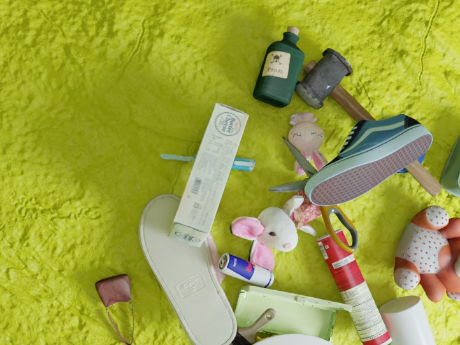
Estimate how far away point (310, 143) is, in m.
0.995
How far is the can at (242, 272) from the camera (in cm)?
96.8
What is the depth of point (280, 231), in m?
0.953
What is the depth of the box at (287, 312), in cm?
101.8
